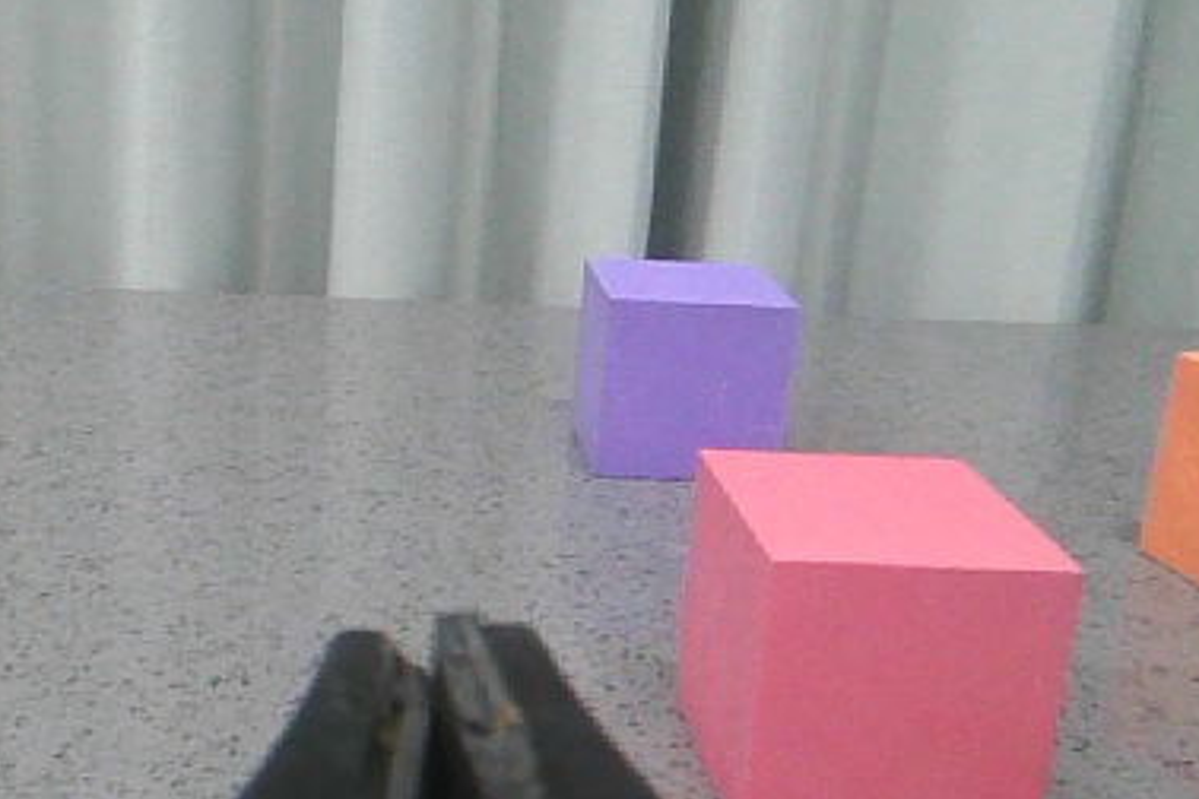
**Question:** Compute the depth of the purple cube at x=686, y=344 in camera coordinates.
(1) 97 centimetres
(2) 49 centimetres
(3) 25 centimetres
(4) 13 centimetres
**Answer:** 2

**Question:** I'd like the distance from the camera to the red-pink block at x=877, y=607.
(1) 50 centimetres
(2) 29 centimetres
**Answer:** 2

**Question:** How about the purple cube at x=686, y=344, does it exceed 20 centimetres across?
(1) No
(2) Yes
**Answer:** 1

